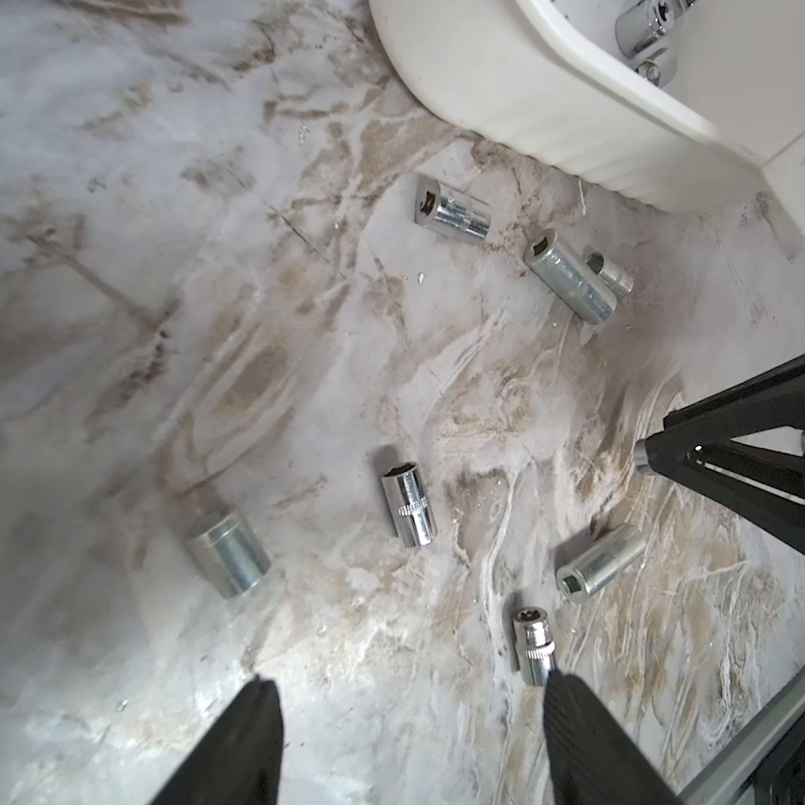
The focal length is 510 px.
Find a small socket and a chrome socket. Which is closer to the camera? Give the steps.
Small socket: at (451, 212), depth ≈ 17.8 cm
Chrome socket: at (586, 575), depth ≈ 21.6 cm
Depths: 17.8 < 21.6
Closer: small socket
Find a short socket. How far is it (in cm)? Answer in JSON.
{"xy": [531, 618], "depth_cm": 20.6}
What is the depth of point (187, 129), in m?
0.141
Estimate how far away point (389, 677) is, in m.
0.174
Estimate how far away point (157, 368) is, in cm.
13.5
